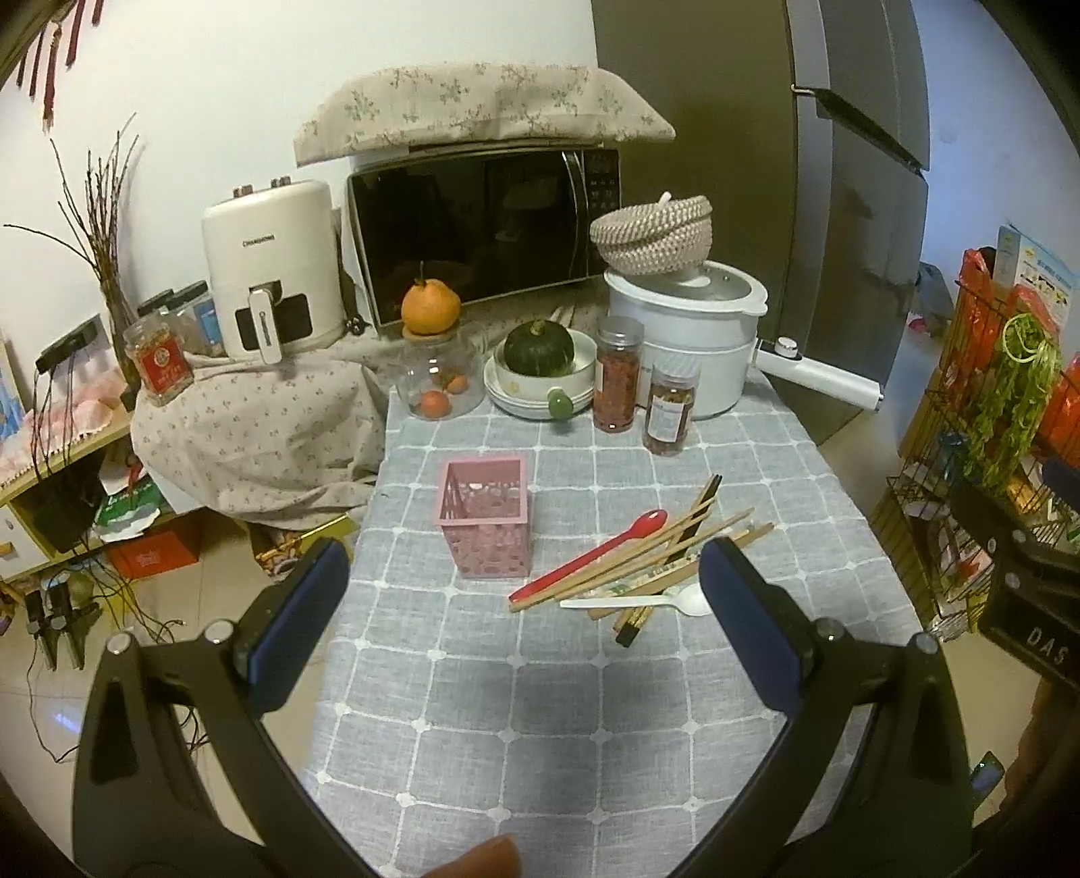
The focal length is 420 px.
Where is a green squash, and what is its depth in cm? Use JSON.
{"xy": [538, 348], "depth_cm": 54.7}
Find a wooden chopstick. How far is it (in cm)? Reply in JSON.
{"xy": [639, 547], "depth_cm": 38.9}
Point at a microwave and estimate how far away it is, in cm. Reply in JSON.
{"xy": [497, 221], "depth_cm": 57.4}
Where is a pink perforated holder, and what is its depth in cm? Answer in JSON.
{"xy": [481, 504], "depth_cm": 40.6}
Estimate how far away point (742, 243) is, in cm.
62.2
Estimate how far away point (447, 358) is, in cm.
56.4
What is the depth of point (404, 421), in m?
0.593
